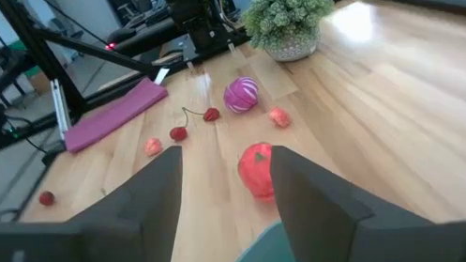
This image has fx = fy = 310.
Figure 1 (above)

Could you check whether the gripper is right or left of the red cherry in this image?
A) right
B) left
A)
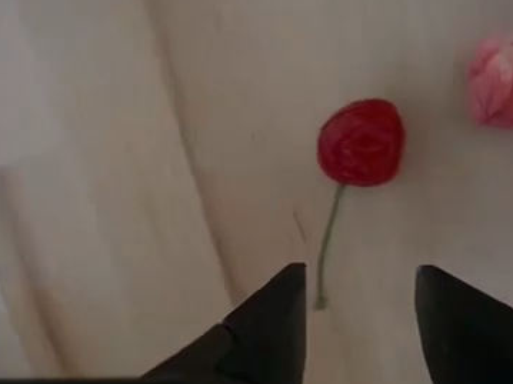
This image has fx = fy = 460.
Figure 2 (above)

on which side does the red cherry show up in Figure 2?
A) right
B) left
A)
